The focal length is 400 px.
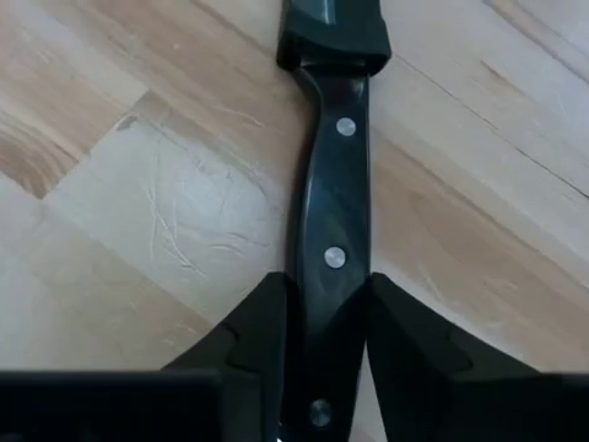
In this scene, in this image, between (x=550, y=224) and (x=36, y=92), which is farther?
(x=550, y=224)

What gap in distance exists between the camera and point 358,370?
0.091 m

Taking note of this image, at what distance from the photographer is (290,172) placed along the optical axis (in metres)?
0.106

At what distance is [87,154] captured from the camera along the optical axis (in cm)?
9.5

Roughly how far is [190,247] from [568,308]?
0.364 ft

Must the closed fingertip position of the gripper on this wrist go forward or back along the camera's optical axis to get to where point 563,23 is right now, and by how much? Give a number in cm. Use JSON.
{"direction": "forward", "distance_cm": 3.5}

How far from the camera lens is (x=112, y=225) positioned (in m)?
0.093

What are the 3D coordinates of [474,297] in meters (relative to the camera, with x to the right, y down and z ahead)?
(0.050, 0.021, 0.112)

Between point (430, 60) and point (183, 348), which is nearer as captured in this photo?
point (183, 348)

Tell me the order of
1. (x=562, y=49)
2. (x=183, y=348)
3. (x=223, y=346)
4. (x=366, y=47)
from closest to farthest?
(x=223, y=346) → (x=183, y=348) → (x=366, y=47) → (x=562, y=49)

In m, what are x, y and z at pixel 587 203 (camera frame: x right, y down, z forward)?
(0.094, -0.006, 0.130)

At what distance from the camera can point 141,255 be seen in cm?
9.3

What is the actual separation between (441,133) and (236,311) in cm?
8.2

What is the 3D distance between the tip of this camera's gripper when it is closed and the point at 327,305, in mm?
18

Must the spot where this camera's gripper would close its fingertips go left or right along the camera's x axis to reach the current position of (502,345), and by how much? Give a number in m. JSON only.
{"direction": "right", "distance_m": 0.049}

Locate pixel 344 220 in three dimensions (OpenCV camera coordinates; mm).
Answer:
(12, 0, 97)

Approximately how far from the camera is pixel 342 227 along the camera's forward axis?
96 mm

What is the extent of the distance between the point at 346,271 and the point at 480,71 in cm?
8.5

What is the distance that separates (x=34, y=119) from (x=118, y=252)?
0.124ft

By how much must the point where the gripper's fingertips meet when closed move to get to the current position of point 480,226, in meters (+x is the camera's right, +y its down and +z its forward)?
(0.046, -0.018, 0.009)

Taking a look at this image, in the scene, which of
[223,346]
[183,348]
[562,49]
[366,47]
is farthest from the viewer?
[562,49]

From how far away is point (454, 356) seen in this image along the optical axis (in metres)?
0.064

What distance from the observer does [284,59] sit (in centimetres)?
11.2

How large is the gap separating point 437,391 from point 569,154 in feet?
0.358

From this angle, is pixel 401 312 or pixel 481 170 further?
pixel 481 170

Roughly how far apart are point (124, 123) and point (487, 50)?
0.116 meters

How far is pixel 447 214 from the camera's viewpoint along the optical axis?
0.116m
